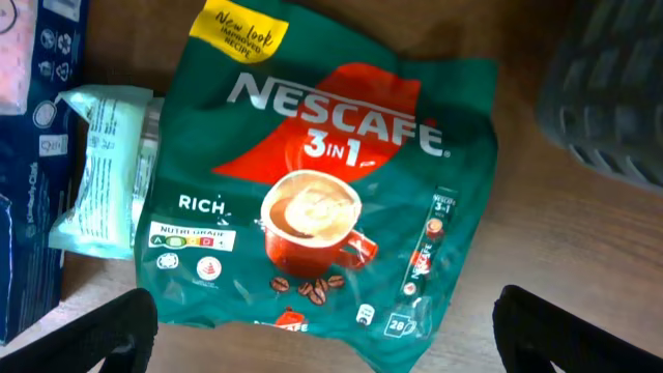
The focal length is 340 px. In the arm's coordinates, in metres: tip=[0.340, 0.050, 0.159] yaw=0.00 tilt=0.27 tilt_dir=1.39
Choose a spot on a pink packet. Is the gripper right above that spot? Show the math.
Pink packet: at (26, 22)
Where the gripper would land: (321, 211)
Error right in the picture ≈ -0.161 m
Error up in the picture ≈ 0.104 m
Picture right, in the arm's axes = (cos(yaw), sin(yaw)) = (cos(0.00), sin(0.00)) = (1.000, 0.000)
Picture up, in the arm's axes = (-sin(yaw), cos(yaw)) = (0.000, 1.000)
Move = error right × picture right + error up × picture up = -0.161 × (1.000, 0.000) + 0.104 × (0.000, 1.000) = (-0.161, 0.104) m
Target = tip + move = (0.340, 0.050) + (-0.161, 0.104) = (0.179, 0.154) m
Length of the move = √((-0.161)² + 0.104²) = 0.192 m
Lined up (within 0.02 m)? 0.192 ≥ 0.02, so no
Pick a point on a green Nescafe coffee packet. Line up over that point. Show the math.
Green Nescafe coffee packet: at (323, 175)
Where the gripper would land: (321, 211)
Error right in the picture ≈ 0.000 m
Error up in the picture ≈ 0.022 m
Picture right, in the arm's axes = (cos(yaw), sin(yaw)) = (cos(0.00), sin(0.00)) = (1.000, 0.000)
Picture up, in the arm's axes = (-sin(yaw), cos(yaw)) = (0.000, 1.000)
Move = error right × picture right + error up × picture up = 0.000 × (1.000, 0.000) + 0.022 × (0.000, 1.000) = (0.000, 0.022) m
Target = tip + move = (0.340, 0.050) + (0.000, 0.022) = (0.340, 0.072) m
Length of the move = √(0.000² + 0.022²) = 0.022 m
Already lined up (within 0.02 m)? 0.022 ≥ 0.02, so no
